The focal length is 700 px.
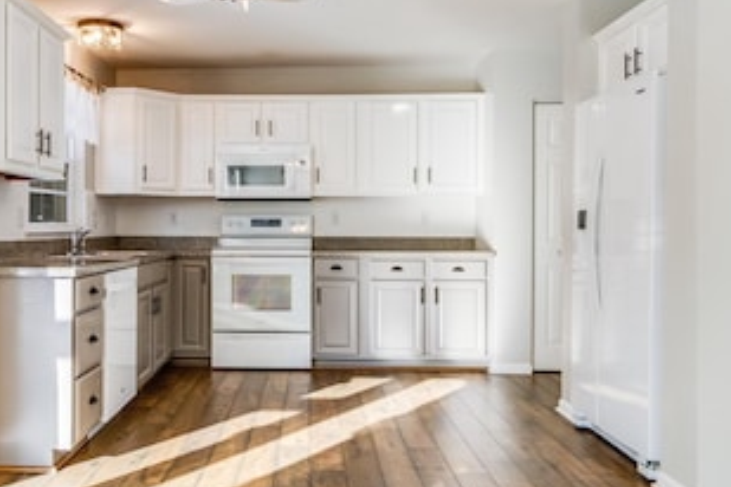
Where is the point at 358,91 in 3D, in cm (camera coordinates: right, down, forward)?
(-9, -130, 598)

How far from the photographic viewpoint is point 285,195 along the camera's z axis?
5.52 metres

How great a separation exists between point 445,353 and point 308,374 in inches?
43.0

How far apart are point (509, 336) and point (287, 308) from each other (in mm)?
1689

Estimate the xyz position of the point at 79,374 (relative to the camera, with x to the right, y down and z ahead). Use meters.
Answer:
(-1.31, 0.60, 3.05)

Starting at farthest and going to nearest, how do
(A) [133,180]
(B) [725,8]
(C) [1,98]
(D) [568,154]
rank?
(A) [133,180], (D) [568,154], (C) [1,98], (B) [725,8]

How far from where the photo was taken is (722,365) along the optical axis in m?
2.47

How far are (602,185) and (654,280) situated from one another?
662mm

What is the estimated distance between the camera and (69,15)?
422 centimetres

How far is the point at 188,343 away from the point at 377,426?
216 centimetres

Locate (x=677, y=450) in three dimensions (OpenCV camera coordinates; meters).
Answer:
(1.22, 0.82, 2.92)

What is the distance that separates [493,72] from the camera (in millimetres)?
5483

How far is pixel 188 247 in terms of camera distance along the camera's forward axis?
228 inches

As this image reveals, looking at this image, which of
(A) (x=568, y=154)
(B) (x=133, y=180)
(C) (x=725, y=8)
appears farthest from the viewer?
(B) (x=133, y=180)

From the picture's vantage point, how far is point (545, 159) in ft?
17.8

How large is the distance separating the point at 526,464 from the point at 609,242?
3.71 ft

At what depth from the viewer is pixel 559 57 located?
5420mm

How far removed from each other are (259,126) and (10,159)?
2.76 meters

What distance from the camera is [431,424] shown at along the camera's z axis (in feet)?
12.8

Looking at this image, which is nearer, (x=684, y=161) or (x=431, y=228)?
(x=684, y=161)

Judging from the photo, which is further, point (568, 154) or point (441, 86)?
point (441, 86)

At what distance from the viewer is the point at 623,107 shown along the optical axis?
335 centimetres

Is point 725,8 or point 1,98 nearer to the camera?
point 725,8
